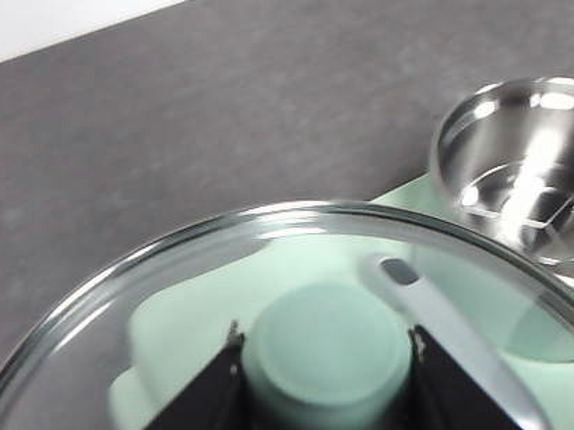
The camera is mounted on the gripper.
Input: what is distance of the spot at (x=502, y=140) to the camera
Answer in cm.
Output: 40.0cm, roughly.
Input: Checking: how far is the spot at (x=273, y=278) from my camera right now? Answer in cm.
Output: About 18.8cm.
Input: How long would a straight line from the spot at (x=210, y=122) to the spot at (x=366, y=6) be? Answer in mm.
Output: Straight line: 233mm.
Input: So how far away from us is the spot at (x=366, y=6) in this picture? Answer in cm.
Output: Estimated at 68.4cm.
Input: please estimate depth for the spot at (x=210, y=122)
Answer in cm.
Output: About 58.7cm from the camera.
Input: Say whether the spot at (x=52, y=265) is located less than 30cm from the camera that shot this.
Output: Nope
